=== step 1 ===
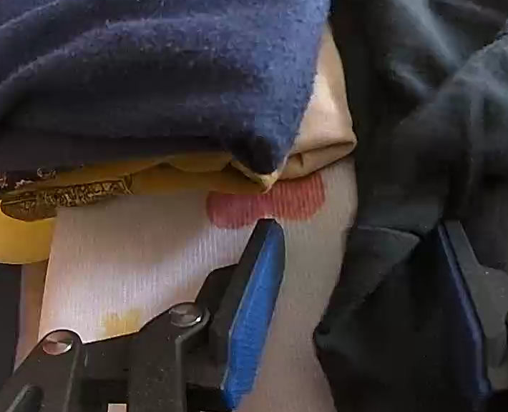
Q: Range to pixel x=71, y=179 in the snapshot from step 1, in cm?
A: About 13.4 cm.
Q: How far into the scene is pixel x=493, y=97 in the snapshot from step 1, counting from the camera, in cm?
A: About 11.3 cm.
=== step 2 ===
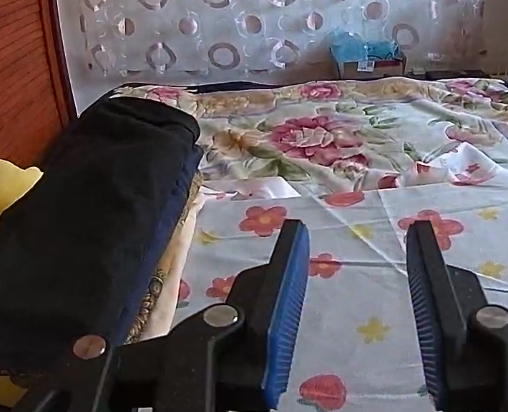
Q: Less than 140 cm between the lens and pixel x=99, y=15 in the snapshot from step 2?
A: No.
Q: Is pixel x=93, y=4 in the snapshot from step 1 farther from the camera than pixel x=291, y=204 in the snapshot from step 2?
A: No.
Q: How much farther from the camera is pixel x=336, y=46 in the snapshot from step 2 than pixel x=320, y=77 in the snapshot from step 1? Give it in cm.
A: 177.9 cm.
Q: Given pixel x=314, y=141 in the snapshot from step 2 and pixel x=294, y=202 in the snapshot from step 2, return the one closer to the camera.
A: Pixel x=294, y=202 in the snapshot from step 2.
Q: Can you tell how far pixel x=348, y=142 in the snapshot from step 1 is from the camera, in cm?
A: About 13.5 cm.
